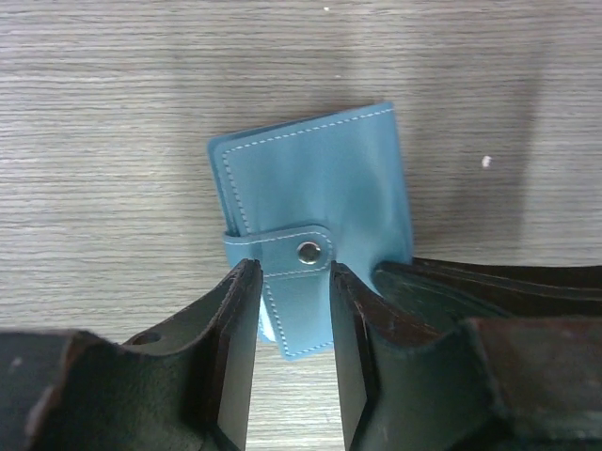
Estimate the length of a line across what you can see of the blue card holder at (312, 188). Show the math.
Real span: about 7.8 cm
Edges: (227, 253), (409, 217)
Apparent span = sqrt((409 - 227)^2 + (253 - 217)^2) = 186 px
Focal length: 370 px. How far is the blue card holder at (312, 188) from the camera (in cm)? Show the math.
Depth = focal length * real span / apparent span = 370 * 7.8 / 186 = 15.5 cm
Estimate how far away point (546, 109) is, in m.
0.161
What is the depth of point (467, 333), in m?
0.037
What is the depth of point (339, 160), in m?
0.144
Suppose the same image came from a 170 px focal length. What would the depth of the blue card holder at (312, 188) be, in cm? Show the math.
Depth = focal length * real span / apparent span = 170 * 7.8 / 186 = 7.1 cm
